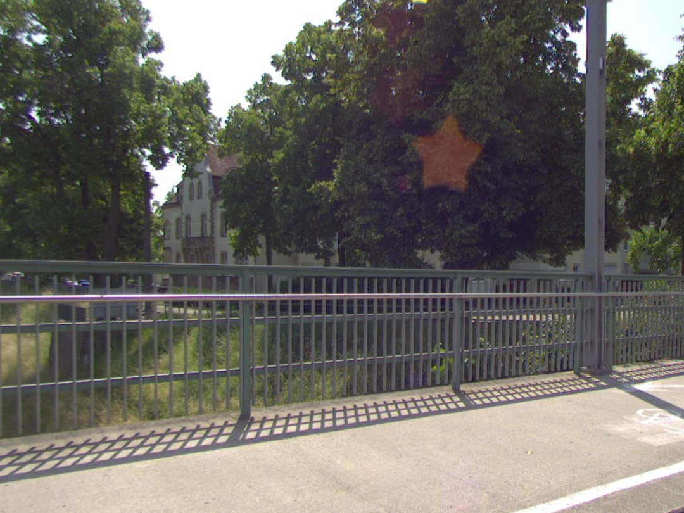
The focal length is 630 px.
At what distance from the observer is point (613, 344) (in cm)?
944

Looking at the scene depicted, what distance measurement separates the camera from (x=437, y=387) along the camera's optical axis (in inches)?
594

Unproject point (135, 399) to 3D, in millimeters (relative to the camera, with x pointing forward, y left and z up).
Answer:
(24280, 7651, -5165)

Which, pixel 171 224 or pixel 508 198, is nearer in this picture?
pixel 508 198

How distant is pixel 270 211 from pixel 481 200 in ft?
51.5

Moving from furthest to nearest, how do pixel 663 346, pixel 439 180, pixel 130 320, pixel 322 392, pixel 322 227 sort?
pixel 130 320
pixel 322 227
pixel 439 180
pixel 322 392
pixel 663 346

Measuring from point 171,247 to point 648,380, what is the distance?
64.7 meters

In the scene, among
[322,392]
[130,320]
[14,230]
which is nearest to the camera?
[322,392]

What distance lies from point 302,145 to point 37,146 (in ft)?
45.8

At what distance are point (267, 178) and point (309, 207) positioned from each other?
524 centimetres

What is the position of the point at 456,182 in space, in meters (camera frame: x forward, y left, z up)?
(18.58, -3.43, 2.12)

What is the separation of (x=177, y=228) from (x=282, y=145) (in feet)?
138

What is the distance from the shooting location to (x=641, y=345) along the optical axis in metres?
8.70

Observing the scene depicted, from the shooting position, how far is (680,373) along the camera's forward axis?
25.9 feet

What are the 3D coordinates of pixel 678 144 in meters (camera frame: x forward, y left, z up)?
(14.57, -8.16, 2.62)

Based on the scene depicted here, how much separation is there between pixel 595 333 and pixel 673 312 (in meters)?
2.34

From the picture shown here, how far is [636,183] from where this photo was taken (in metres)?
16.6

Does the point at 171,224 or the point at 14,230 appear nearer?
the point at 14,230

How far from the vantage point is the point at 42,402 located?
29304mm

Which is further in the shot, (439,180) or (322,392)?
(439,180)

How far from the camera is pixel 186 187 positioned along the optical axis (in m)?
64.1

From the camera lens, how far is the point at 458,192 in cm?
1880

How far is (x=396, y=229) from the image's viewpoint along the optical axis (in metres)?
17.8
